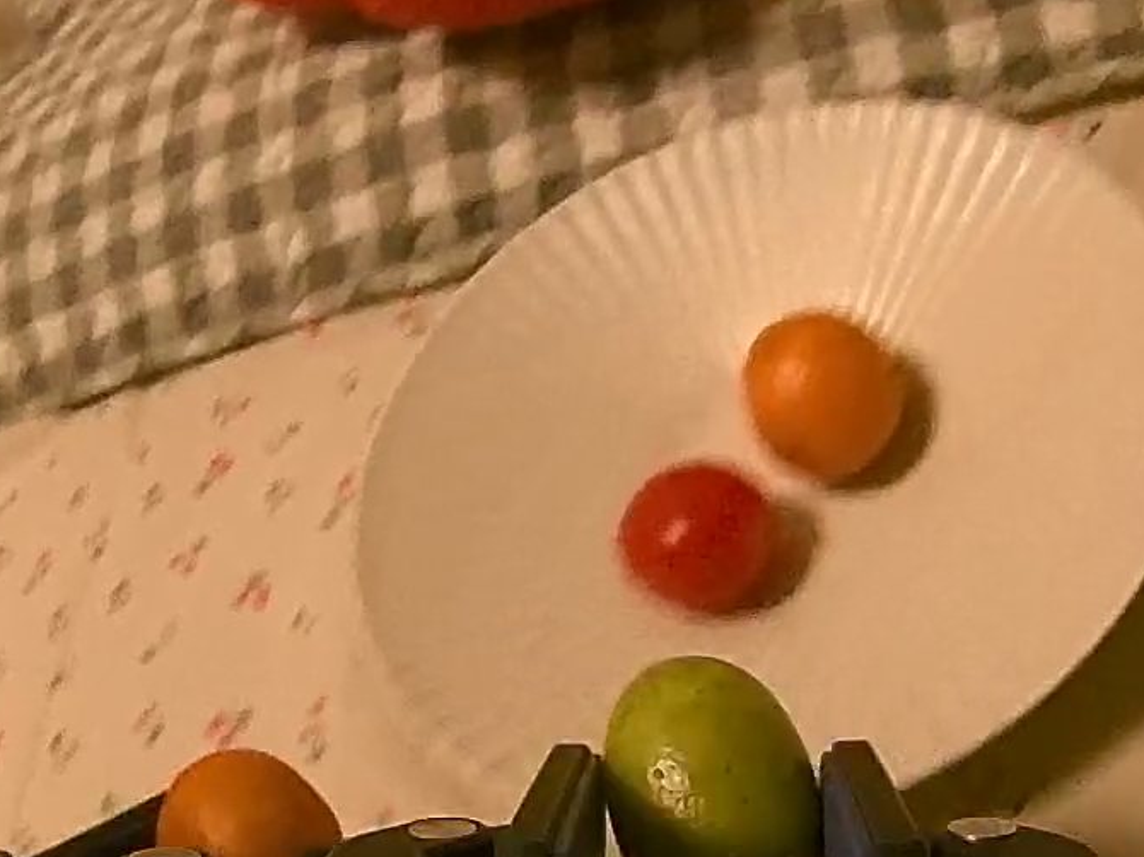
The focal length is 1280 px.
(1) the orange fruit at pixel <828, 395> how wide
Solution: 1.7 in
(2) Is the tomato at pixel <700, 536> more than 2 in in width?
Solution: No
(3) Tell me how far into the scene the orange fruit at pixel <828, 395> sits, measured from the camera.
Solution: 11.9 in
(4) Find the real distance, not the image one, between the orange fruit at pixel <828, 395> and the tomato at pixel <700, 536>.
Solution: 1.8 in
(5) From the camera, how far is the tomato at pixel <700, 536>?
Solution: 11.7 in
